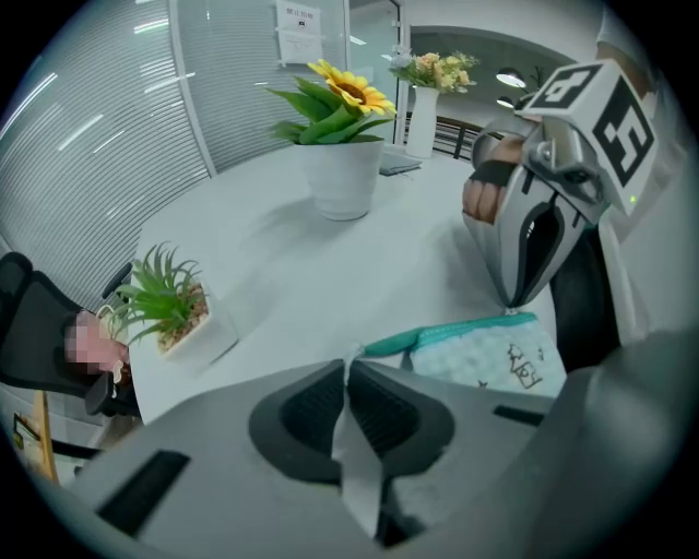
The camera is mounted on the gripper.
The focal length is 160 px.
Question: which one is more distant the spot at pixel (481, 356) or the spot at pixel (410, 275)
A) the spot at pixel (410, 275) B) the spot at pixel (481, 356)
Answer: A) the spot at pixel (410, 275)

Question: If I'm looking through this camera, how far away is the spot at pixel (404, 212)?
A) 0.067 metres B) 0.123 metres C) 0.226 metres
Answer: C) 0.226 metres

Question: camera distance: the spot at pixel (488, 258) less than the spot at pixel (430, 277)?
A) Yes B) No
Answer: A) Yes

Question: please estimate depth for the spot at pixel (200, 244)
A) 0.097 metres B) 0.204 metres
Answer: B) 0.204 metres

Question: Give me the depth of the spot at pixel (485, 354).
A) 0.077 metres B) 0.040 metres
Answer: A) 0.077 metres

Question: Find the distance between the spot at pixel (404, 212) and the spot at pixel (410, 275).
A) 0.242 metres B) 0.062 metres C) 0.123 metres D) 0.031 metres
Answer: C) 0.123 metres

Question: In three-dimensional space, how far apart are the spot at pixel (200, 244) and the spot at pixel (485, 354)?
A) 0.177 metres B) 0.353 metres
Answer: B) 0.353 metres

